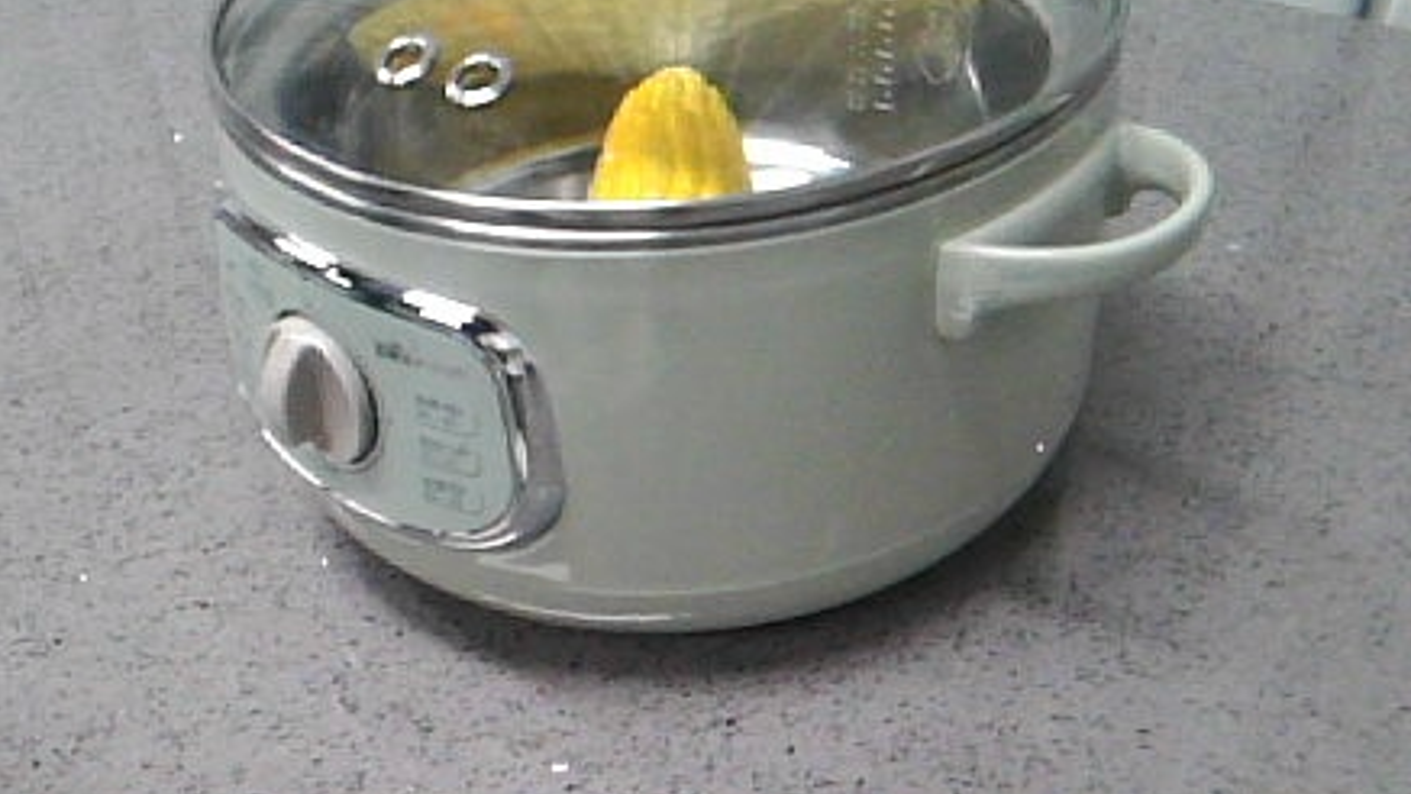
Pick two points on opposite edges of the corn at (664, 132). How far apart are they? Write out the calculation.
Actual size ≈ 3.8 cm
Edge pixels: (608, 132), (737, 132)
Size in pixels = 737 - 608 = 129 px
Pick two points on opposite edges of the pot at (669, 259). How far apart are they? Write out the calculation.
Actual size ≈ 22.9 cm
Edge pixels: (221, 243), (1189, 243)
Size in pixels = 1189 - 221 = 968 px
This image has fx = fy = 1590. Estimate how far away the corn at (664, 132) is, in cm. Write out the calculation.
Distance = focal length × actual size / size in pixels = 1590 × 3.8 / 129 = 46.8 cm
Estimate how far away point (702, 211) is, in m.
0.335
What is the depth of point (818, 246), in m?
0.340
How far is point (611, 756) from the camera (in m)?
0.410
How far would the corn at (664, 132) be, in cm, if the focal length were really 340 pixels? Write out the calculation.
Distance = focal length × actual size / size in pixels = 340 × 3.8 / 129 = 10.0 cm
